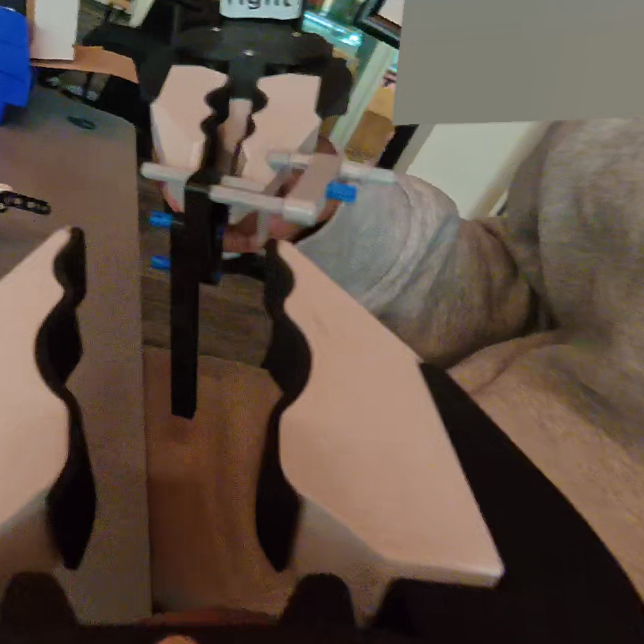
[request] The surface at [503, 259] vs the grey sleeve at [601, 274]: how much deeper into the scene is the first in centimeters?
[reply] 10.2 cm
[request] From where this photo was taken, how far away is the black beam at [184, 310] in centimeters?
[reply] 17.9 cm
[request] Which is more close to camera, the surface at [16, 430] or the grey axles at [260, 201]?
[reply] the surface at [16, 430]
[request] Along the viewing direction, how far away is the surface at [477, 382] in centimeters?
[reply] 31.2 cm
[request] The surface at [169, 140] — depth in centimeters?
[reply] 18.4 cm
